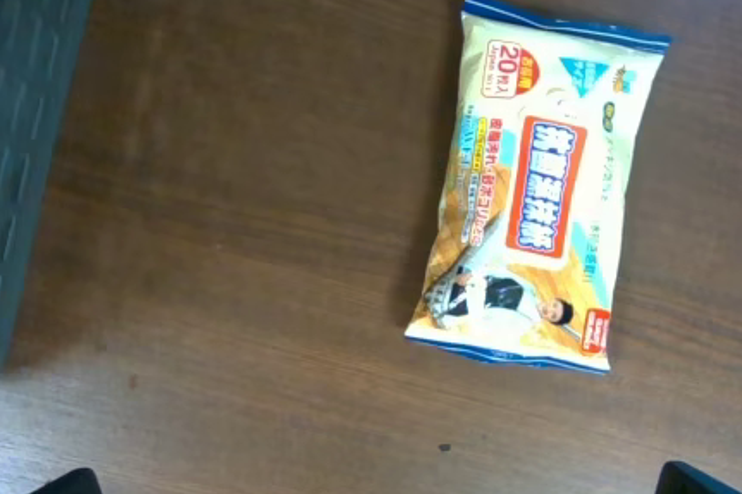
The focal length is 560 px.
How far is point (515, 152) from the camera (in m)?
0.348
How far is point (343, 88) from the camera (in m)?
0.379
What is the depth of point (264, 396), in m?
0.379
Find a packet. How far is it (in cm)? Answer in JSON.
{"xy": [556, 76], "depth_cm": 35.2}
